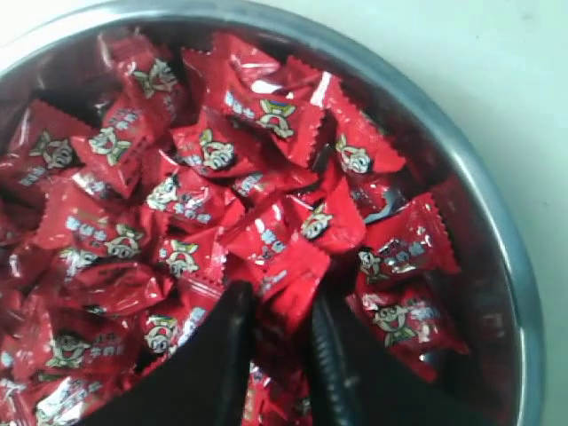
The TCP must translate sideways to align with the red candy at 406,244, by 0.04 meters to the right.
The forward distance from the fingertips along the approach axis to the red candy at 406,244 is 0.03 meters.
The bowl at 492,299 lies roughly 0.07 meters from the fingertips.
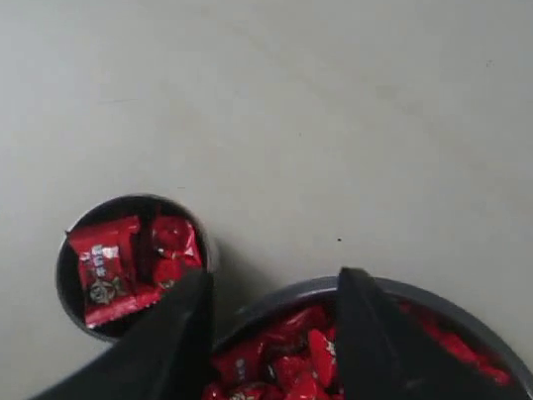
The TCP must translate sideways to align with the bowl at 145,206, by 0.06 meters to the left.
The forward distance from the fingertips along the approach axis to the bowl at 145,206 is 0.11 meters.
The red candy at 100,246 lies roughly 0.12 meters from the fingertips.
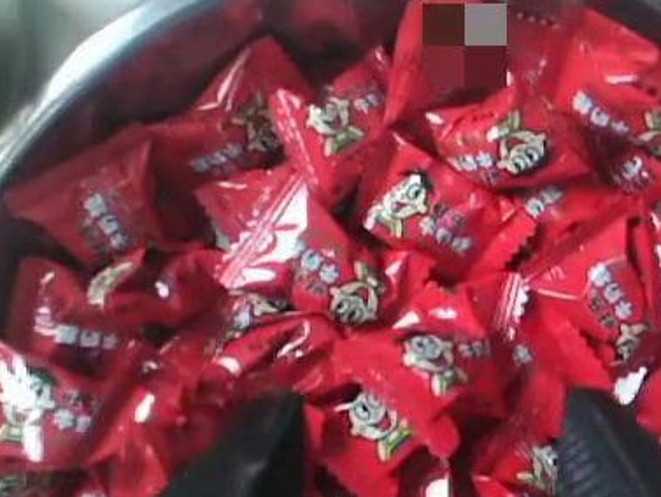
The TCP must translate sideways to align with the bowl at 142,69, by 0.06 meters to the left.
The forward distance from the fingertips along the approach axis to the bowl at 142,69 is 0.09 meters.
